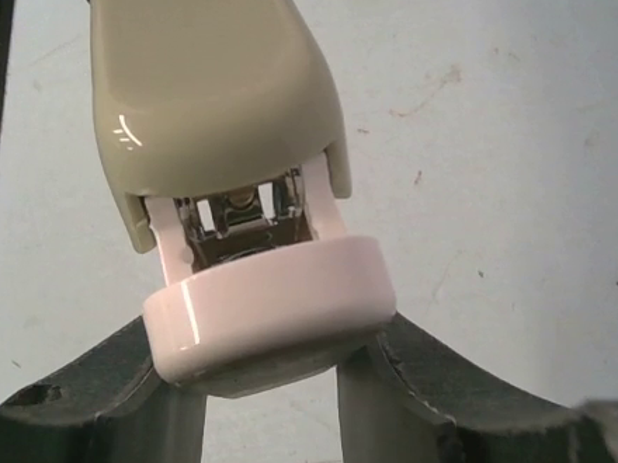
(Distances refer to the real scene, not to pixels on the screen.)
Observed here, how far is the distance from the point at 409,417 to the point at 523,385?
21.0 cm

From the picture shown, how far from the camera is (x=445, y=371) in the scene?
0.281ft

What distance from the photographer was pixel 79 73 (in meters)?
0.358

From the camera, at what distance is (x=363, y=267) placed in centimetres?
7.8

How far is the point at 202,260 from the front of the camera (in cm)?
8.3

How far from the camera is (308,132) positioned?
75mm

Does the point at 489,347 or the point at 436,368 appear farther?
the point at 489,347

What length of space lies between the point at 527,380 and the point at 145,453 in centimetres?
21.9

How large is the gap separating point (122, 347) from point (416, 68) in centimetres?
25.0

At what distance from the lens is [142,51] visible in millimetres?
80

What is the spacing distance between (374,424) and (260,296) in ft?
0.090

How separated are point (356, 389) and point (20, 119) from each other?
0.329 metres

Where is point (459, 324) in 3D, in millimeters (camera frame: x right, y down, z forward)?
(65, 40, 268)

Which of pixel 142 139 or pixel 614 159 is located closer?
pixel 142 139

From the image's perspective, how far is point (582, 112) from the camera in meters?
0.281

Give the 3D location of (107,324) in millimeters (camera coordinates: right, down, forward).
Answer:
(-104, 48, 307)

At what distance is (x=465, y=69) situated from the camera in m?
0.300

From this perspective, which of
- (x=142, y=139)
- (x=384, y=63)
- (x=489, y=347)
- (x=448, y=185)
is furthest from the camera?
(x=384, y=63)

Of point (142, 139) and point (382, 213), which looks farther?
point (382, 213)

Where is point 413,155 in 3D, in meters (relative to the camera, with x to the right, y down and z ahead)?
(0.050, -0.037, 0.294)

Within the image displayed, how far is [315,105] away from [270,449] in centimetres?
22.7

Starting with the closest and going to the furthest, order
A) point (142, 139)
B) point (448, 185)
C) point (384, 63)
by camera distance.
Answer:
point (142, 139)
point (448, 185)
point (384, 63)

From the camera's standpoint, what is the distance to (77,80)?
0.357 m
